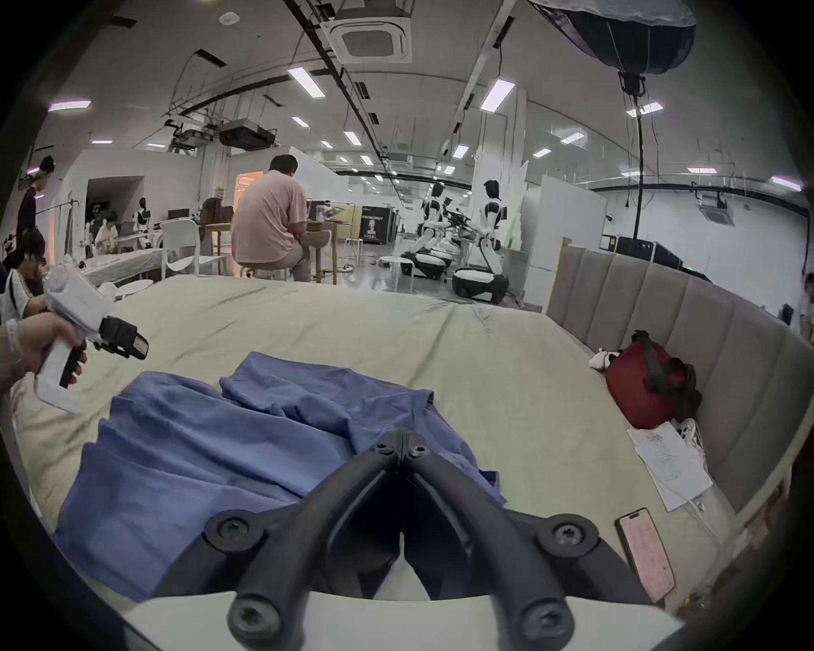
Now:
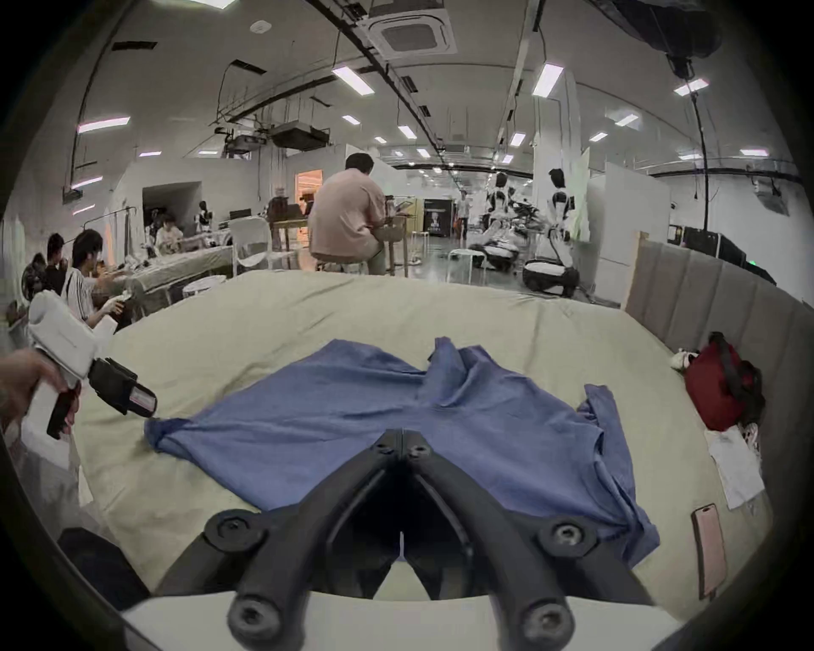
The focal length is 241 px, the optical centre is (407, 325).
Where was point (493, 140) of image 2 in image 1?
[437, 151]
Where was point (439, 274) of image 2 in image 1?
[373, 281]
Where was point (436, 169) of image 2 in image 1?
[378, 177]
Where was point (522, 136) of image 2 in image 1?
[465, 149]
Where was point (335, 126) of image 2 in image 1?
[283, 127]
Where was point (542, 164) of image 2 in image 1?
[481, 176]
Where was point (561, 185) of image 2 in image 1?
[495, 195]
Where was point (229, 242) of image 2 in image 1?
[161, 244]
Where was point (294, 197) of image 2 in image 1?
[233, 198]
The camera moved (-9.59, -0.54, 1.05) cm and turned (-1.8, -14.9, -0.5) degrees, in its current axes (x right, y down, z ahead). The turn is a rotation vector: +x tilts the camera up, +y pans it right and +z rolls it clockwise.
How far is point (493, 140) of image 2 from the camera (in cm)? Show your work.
Match in image 1: (437, 151)
Lens distortion: too large to triangulate
Estimated depth ≈ 602.8 cm
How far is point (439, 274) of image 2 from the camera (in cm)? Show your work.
Match in image 1: (373, 281)
Lens distortion: small
Without the rotation = (373, 281) rotated by (1.8, 14.9, 0.5) degrees = (436, 273)
Parallax in x = 436 − 439 = -3 px, too small to triangulate
Estimated depth ≈ 324.7 cm
